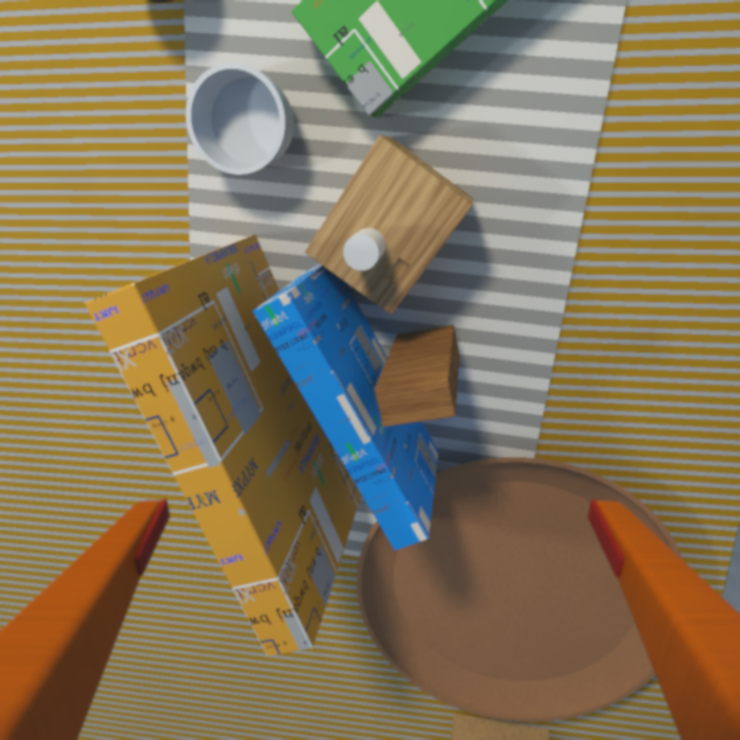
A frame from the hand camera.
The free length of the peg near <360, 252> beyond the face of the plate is 1.3 inches.
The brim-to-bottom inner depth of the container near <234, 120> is 1.1 inches.
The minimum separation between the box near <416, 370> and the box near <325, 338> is 0.4 inches.
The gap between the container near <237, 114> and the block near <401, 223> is 2.1 inches.
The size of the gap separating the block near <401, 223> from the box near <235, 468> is 1.9 inches.
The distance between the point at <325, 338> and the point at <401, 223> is 3.6 inches.
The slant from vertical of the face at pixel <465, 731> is 0°.
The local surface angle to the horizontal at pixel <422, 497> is 90°.
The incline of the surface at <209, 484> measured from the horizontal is 0°.
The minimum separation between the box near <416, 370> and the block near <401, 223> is 1.2 inches.
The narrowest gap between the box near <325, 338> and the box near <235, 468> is 1.0 inches.
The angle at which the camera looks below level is 68°.
